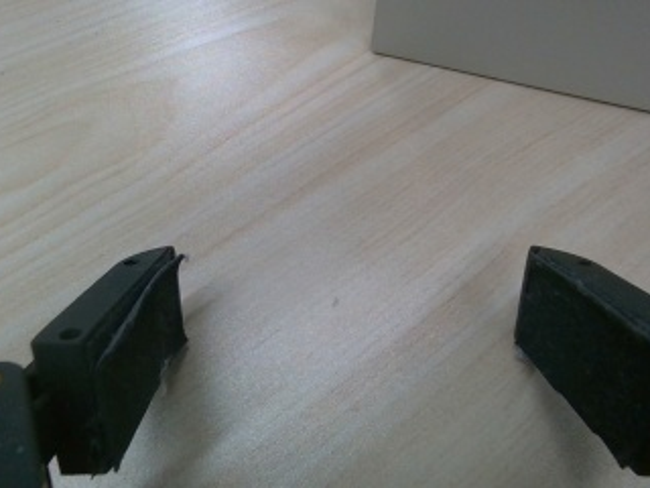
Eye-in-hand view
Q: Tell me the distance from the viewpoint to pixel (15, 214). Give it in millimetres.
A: 117 mm
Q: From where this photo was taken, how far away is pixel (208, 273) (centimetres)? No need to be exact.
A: 11 cm
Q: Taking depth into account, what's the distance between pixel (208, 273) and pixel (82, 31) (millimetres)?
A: 111 mm
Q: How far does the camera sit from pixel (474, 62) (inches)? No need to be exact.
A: 6 in
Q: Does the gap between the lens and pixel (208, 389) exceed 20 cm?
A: no
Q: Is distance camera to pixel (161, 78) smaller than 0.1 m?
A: no
